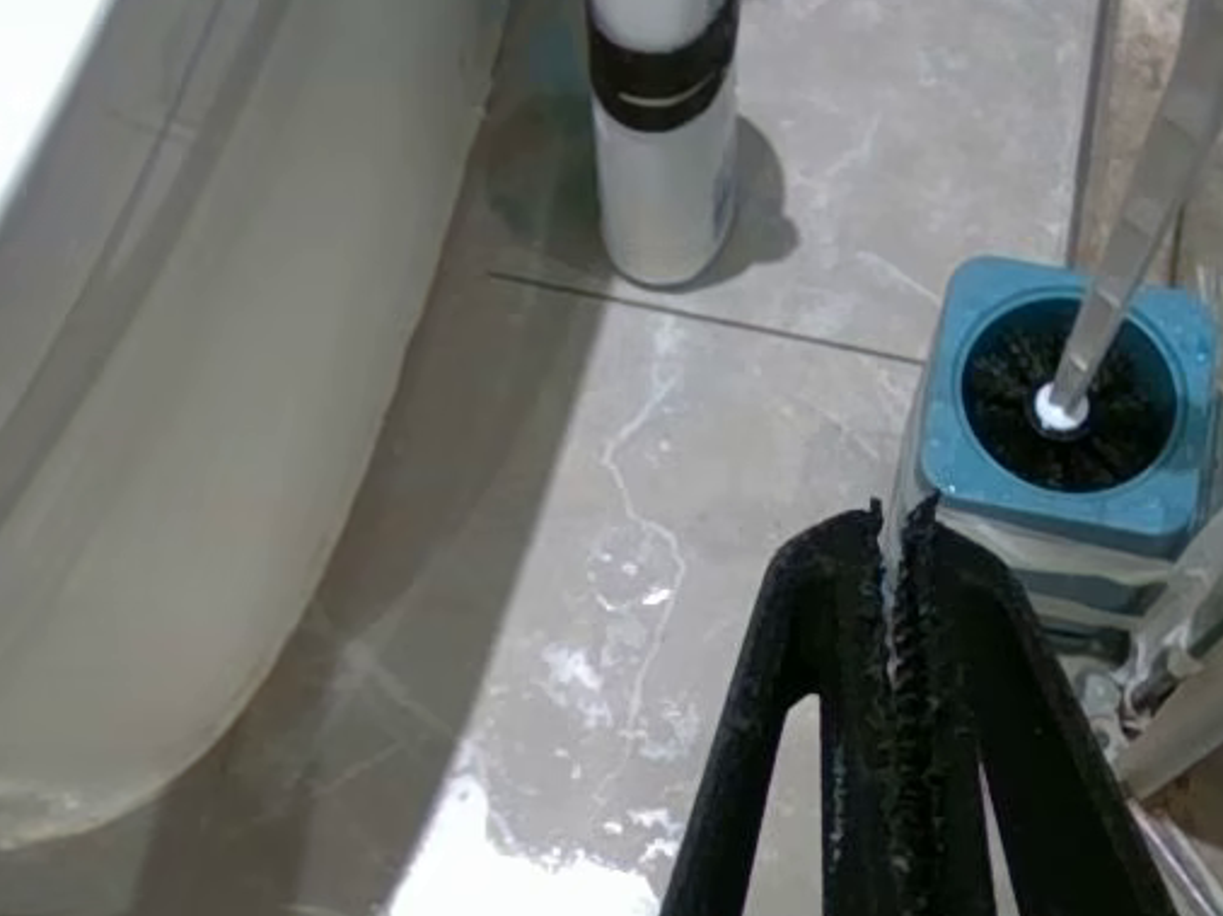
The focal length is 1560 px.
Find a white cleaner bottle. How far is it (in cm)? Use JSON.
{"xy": [661, 37], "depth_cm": 58.6}
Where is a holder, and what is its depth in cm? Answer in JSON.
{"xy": [1069, 416], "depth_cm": 56.0}
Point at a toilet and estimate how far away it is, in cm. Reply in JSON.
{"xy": [257, 387], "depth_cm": 62.0}
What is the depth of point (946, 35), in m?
0.81
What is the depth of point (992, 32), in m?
0.82
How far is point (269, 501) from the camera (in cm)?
65.0
